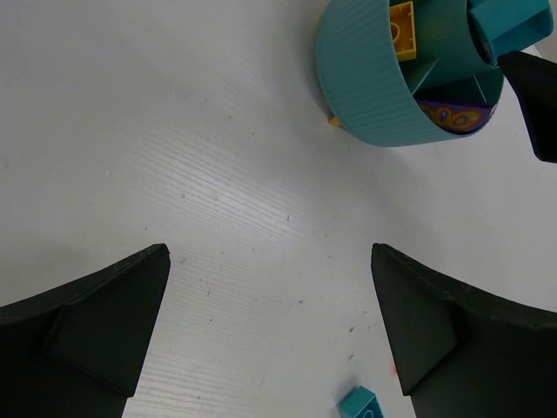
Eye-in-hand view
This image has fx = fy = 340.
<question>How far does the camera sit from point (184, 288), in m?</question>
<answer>Estimated at 0.242 meters.</answer>
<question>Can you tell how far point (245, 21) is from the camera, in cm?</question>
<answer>Close to 26.2 centimeters.</answer>
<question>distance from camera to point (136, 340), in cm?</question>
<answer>Point (136, 340) sits about 11.9 centimeters away.</answer>
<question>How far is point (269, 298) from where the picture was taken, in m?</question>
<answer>I'd estimate 0.279 meters.</answer>
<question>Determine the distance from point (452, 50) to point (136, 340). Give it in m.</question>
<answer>approx 0.251 meters</answer>
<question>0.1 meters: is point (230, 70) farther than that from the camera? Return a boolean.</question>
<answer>true</answer>
